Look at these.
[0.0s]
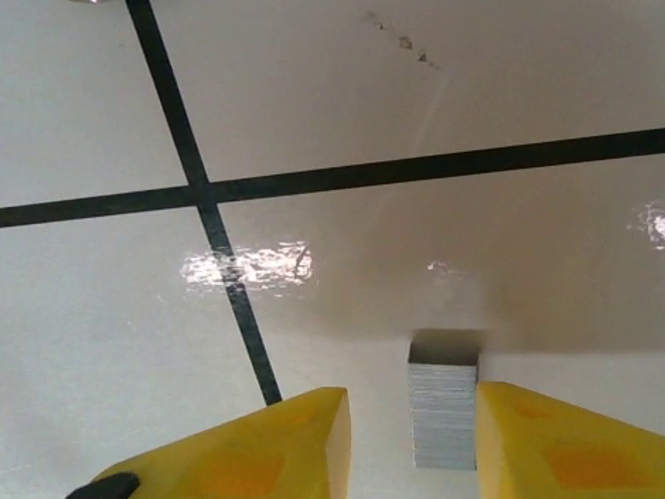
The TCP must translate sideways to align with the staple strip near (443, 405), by 0.3 inches right.
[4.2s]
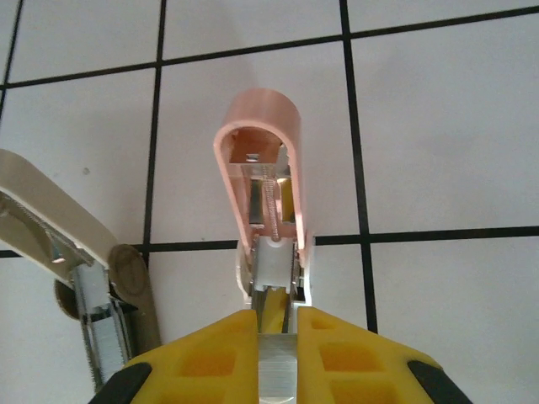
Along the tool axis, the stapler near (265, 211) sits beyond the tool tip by 1.2 inches.
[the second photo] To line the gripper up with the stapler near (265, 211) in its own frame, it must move 0.8 inches up.
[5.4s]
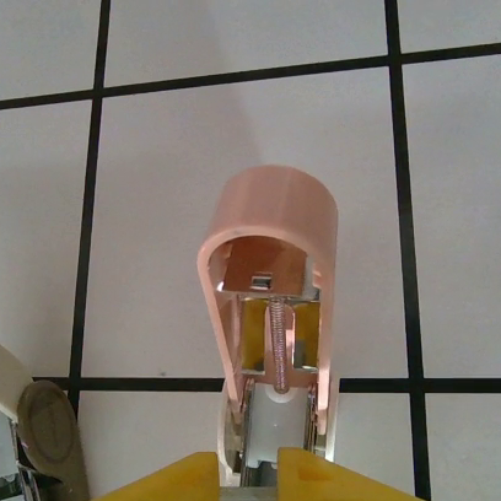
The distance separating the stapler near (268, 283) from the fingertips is 1.6 inches.
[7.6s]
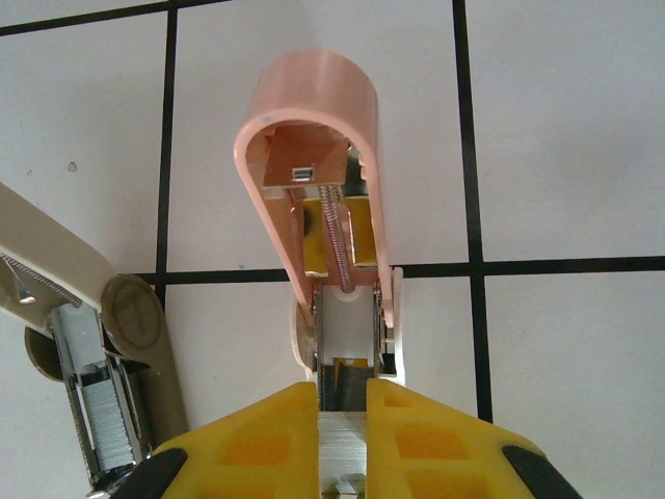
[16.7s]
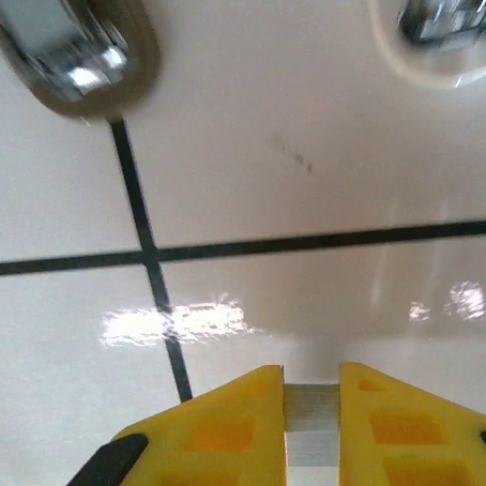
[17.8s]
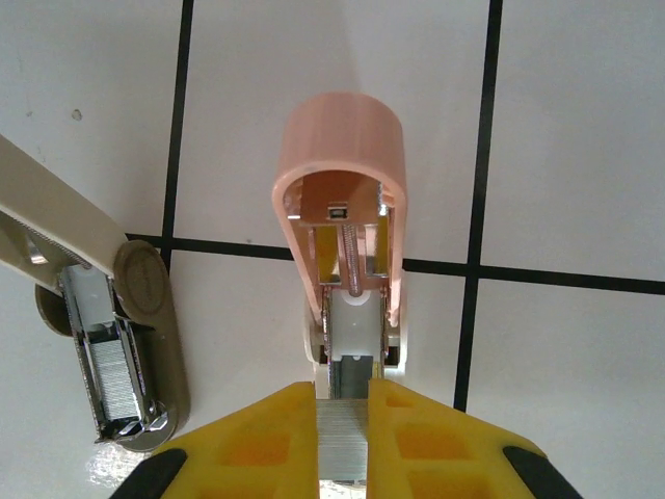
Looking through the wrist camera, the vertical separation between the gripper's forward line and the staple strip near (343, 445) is 0.4 inches down.
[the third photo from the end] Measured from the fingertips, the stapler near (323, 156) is 2.3 inches away.
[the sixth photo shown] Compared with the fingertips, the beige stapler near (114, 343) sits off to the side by 2.6 inches left.
